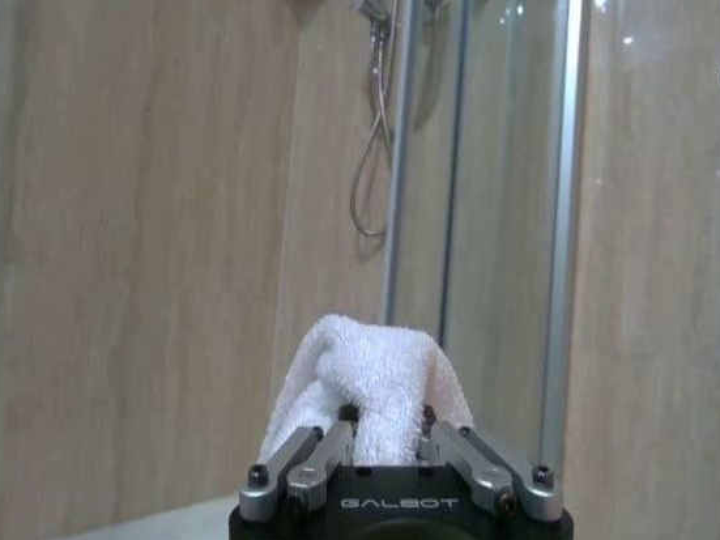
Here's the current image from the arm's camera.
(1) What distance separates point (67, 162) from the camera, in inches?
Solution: 34.9 inches
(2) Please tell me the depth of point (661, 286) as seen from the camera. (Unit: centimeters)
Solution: 65.0 centimeters
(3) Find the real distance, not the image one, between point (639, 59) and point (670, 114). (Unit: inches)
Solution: 3.5 inches
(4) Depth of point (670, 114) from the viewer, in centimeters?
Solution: 66.3 centimeters
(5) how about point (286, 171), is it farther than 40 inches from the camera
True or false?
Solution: true
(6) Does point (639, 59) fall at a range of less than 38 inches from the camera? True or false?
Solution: true
